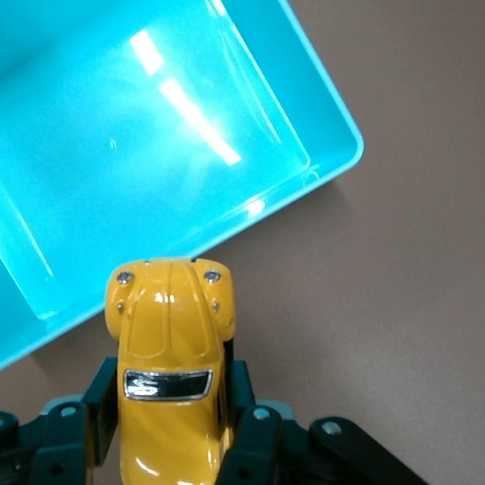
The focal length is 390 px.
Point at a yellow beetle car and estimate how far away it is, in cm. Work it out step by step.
Pixel: (170, 307)
Endpoints: (117, 371), (225, 371)
Apparent size = 225 - 117 = 108 px
Real size ~ 3.8 cm
Depth = focal length * real size / apparent size = 390 * 3.8 / 108 = 13.7 cm
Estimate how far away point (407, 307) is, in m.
0.36
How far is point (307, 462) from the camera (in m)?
0.10
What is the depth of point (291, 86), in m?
0.30
